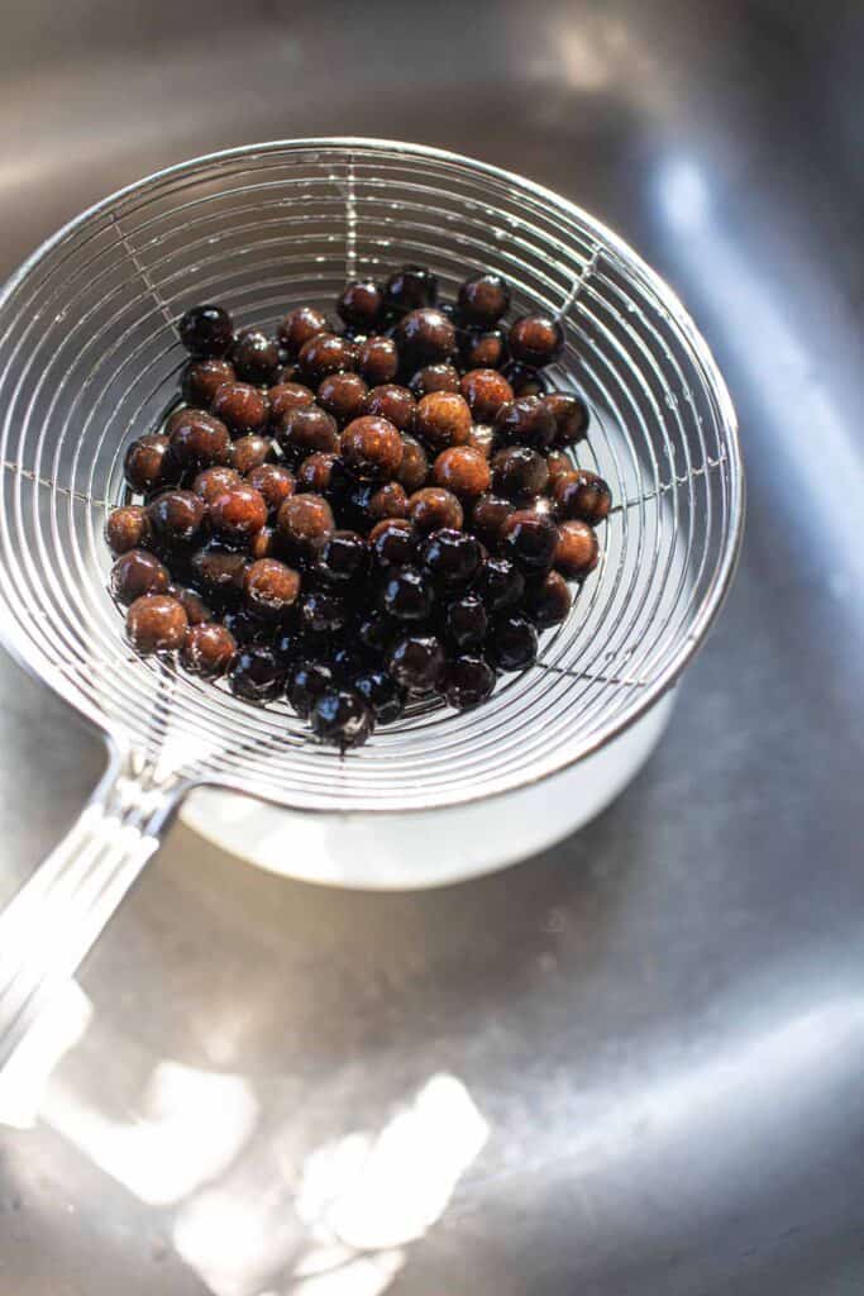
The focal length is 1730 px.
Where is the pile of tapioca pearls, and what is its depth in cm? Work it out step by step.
Location: (359, 503)
Opposite edges: (125, 619), (581, 398)
Span in the image = √((581 − 125)² + (619 − 398)²) = 507 px
Actual span ≈ 9.0 cm
Depth = focal length × actual span ÷ span in the image = 1730 × 9.0 ÷ 507 = 30.7 cm
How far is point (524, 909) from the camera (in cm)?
35.2
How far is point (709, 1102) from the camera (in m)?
0.338
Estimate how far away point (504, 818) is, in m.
0.346
